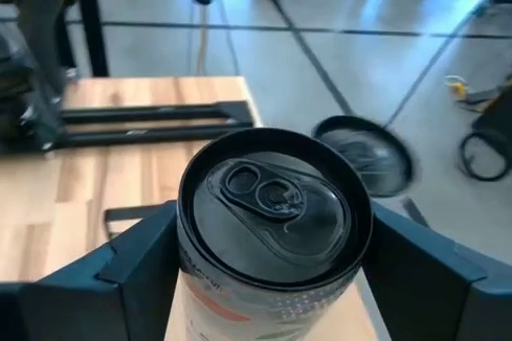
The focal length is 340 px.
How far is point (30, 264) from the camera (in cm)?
40.3
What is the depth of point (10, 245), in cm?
41.4
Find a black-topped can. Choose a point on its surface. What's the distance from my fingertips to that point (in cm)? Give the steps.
Where the fingertips would meet: pixel (274, 213), depth ~ 10.9 cm
Black-topped can: pixel (273, 230), depth ~ 9.2 cm
Ahead = object depth - fingertip depth = 9.2 - 10.9 = -1.7 cm
Right of the fingertips ~ -0.2 cm
Down from the fingertips ~ 0.2 cm
Straight-line distance = sqrt(ahead**2 + right**2 + down**2) = sqrt((-1.7)**2 + (-0.2)**2 + 0.2**2) = 1.7 cm
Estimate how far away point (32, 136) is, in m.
0.51
